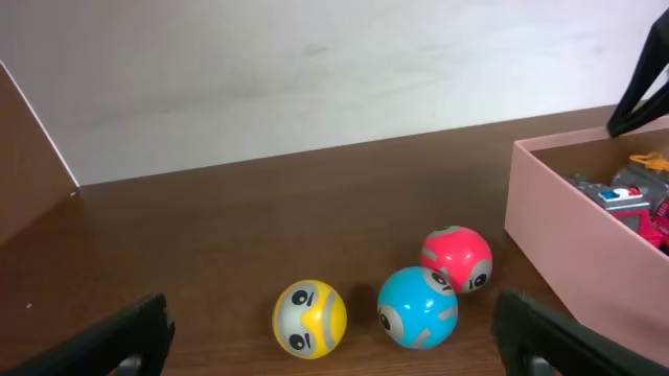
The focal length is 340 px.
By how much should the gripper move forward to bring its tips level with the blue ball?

10.3 centimetres

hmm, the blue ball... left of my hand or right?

right

